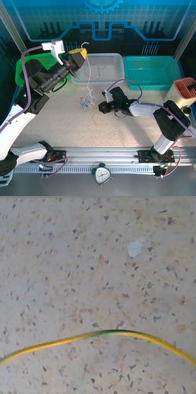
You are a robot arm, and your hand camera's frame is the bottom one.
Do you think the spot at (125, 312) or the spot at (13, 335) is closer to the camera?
spot at (125, 312)
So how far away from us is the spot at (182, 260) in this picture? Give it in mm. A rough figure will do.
159
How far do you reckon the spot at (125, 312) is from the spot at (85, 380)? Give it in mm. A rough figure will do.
38
